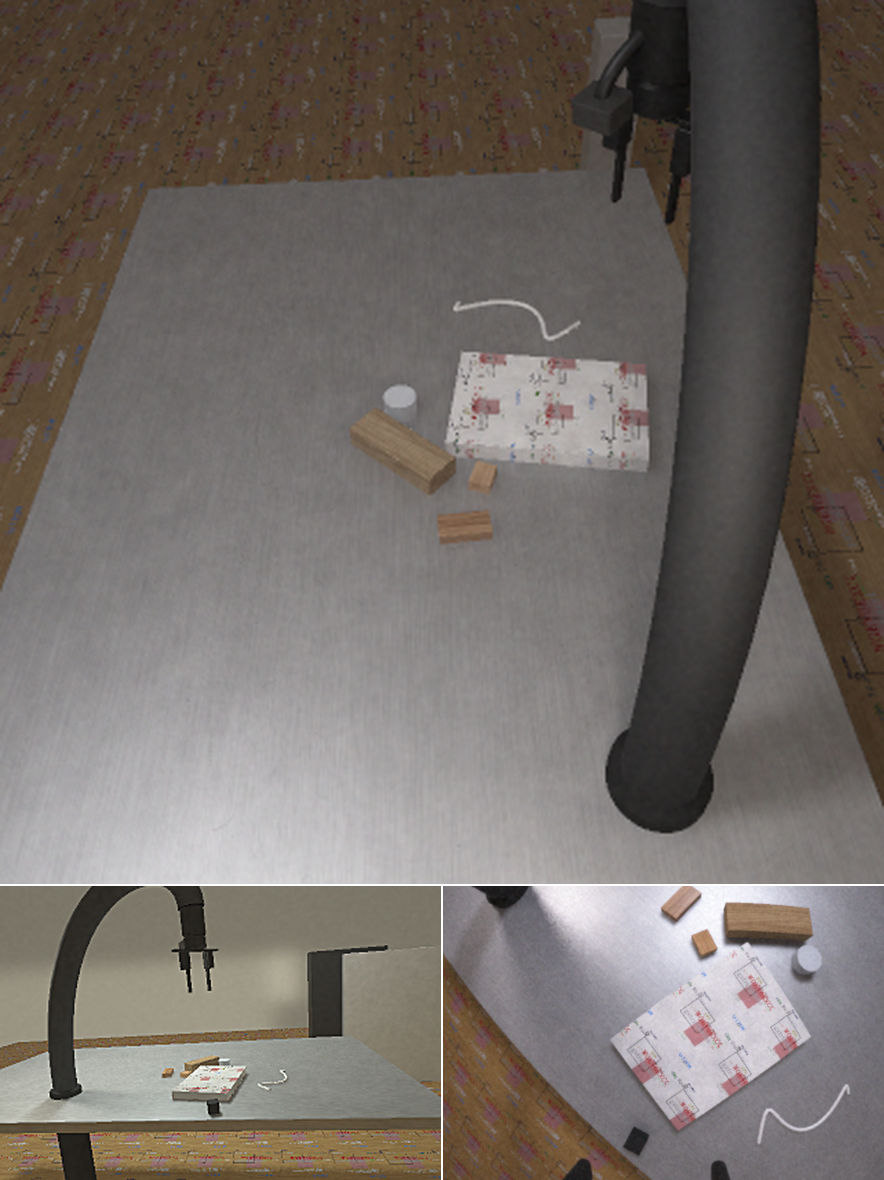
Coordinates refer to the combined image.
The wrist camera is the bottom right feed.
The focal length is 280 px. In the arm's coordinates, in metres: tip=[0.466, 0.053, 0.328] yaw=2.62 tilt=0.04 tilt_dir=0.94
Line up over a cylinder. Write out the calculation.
Cylinder: at (806, 959)
Going straight down, the gripper lands at: (674, 1075)
Offset right in the picture ≈ 0.189 m
Offset up in the picture ≈ 0.164 m
Picture right, in the arm's axes = (cos(yaw), sin(yaw)) = (cos(2.62), sin(2.62)) = (-0.867, 0.498)
Picture up, in the arm's axes = (-sin(yaw), cos(yaw)) = (-0.498, -0.867)
Move = offset right × picture right + offset up × picture up = 0.189 × (-0.867, 0.498) + 0.164 × (-0.498, -0.867) = (-0.246, -0.048) m
New position = tip + move = (0.466, 0.053) + (-0.246, -0.048) = (0.220, 0.005) m
Length of the move = √((-0.246)² + (-0.048)²) = 0.251 m
Lined up before the move (within 0.02 m)? 0.251 ≥ 0.02, so no
